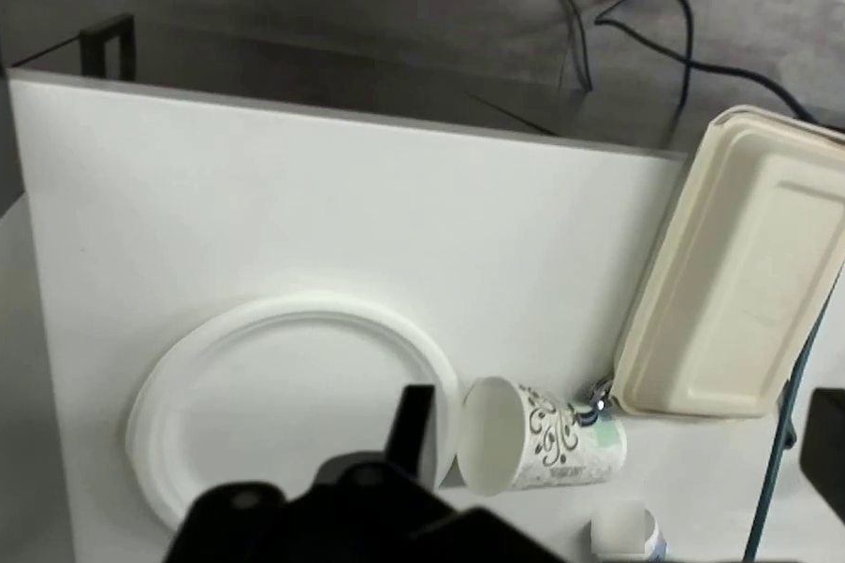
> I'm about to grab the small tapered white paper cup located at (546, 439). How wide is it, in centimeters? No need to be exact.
7 centimeters.
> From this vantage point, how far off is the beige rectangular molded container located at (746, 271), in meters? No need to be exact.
0.47 meters.
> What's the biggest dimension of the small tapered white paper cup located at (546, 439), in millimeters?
130 millimeters.
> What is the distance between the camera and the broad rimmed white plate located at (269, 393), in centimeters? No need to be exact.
47 centimeters.
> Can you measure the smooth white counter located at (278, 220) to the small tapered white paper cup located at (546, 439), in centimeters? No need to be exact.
23 centimeters.
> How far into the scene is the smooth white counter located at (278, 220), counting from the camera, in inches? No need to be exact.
17 inches.
